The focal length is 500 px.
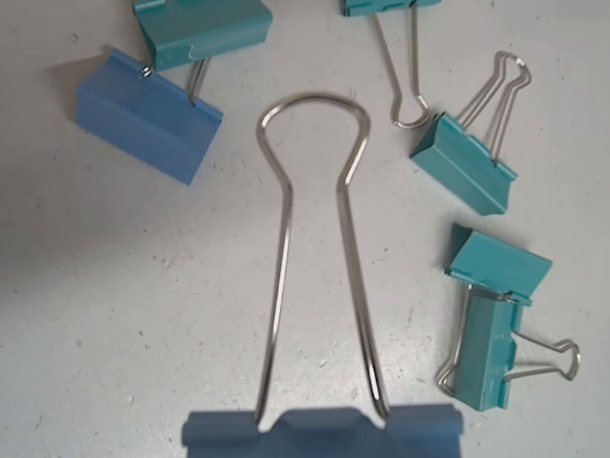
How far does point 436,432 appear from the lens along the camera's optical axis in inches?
3.82

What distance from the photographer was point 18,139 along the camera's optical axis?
20.1 cm

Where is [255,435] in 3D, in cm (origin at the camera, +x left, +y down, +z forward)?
(0.9, 3.7, 9.8)

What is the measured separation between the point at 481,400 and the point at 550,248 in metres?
0.090

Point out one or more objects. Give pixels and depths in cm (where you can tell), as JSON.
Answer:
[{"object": "blue binder clip", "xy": [321, 452]}, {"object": "loose blue clip", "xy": [147, 118], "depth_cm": 19.4}]

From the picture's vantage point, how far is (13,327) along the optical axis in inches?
7.96

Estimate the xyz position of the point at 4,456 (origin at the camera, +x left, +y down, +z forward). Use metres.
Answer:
(0.120, 0.085, 0.202)

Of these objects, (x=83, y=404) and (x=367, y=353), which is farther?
(x=367, y=353)

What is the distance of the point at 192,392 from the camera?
0.732 feet

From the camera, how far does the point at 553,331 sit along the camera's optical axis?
0.278m

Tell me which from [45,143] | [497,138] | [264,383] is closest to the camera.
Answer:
[45,143]

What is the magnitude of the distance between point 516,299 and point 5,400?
0.236 m

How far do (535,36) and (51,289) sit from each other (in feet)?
0.887

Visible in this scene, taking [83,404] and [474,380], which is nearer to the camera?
[83,404]

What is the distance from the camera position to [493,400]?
0.822 feet

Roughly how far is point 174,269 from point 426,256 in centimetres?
12.4

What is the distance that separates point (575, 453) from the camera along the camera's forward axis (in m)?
0.284

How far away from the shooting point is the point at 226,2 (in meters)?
0.210
